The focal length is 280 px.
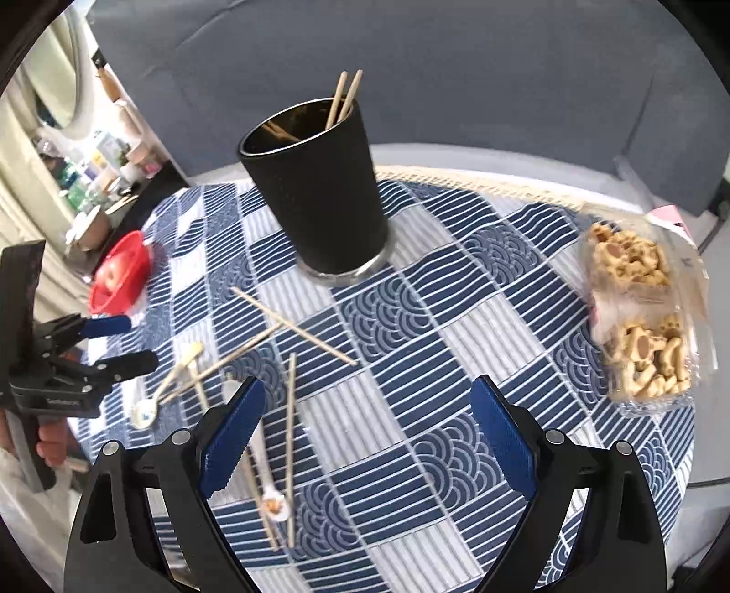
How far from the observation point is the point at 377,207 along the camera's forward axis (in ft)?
0.83

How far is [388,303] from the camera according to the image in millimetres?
272

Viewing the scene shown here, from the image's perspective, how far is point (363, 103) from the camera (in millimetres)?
337

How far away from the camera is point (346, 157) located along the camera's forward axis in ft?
0.61

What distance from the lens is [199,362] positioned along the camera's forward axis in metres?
0.29

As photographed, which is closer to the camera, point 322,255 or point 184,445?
point 184,445

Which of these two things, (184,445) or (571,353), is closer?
(184,445)

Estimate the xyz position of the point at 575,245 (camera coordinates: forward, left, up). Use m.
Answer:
(0.247, -0.239, 0.065)

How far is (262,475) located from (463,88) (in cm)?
49.5

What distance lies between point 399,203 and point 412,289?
12.6 centimetres

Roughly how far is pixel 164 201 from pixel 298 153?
22.87 inches

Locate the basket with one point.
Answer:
(121, 274)

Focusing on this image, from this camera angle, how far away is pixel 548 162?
31.5 centimetres

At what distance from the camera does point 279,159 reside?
16.9 centimetres

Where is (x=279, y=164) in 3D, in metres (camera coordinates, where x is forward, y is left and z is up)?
(0.172, 0.058, 0.096)

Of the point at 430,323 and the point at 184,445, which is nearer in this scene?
the point at 184,445

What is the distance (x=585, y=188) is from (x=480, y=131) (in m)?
0.18

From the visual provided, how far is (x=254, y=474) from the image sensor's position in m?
0.21

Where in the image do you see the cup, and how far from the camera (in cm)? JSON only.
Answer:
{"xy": [320, 192], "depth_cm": 19.8}
